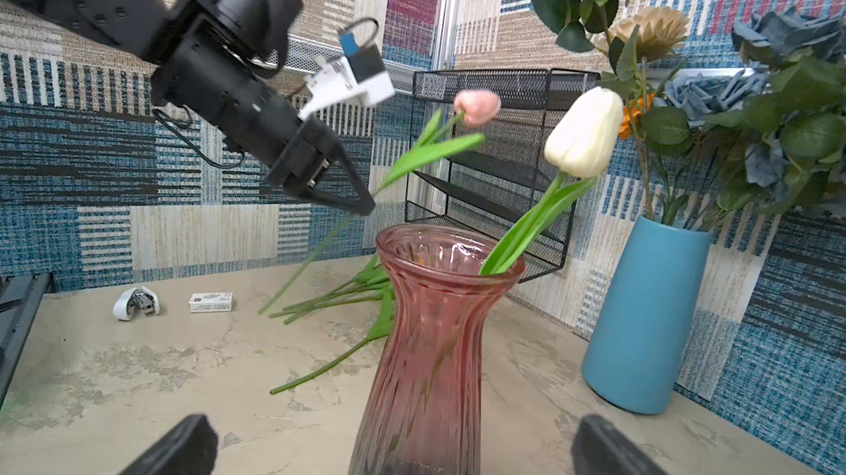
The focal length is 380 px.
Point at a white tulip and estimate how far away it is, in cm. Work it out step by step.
Location: (580, 143)
Endpoints: (561, 120), (614, 143)
Span in pixels = sqrt((614 - 561)**2 + (143 - 120)**2) = 58 px
Physical span ~ 2.9 cm
Depth = focal length * physical span / span in pixels = 380 * 2.9 / 58 = 19.0 cm
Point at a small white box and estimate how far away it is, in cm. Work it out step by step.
Location: (205, 301)
Endpoints: (189, 303), (231, 302)
Span in pixels = sqrt((231 - 189)**2 + (303 - 302)**2) = 42 px
Physical span ~ 6.0 cm
Depth = focal length * physical span / span in pixels = 380 * 6.0 / 42 = 54.3 cm
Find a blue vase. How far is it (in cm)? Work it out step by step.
Location: (631, 361)
Endpoints: (618, 406), (675, 227)
Span in pixels = sqrt((675 - 618)**2 + (406 - 227)**2) = 188 px
Physical span ~ 21.0 cm
Depth = focal length * physical span / span in pixels = 380 * 21.0 / 188 = 42.4 cm
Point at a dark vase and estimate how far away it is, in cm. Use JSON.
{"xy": [416, 456], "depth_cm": 25.3}
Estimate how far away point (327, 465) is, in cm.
34.2
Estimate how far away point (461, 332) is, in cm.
23.6
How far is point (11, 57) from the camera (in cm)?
52.8
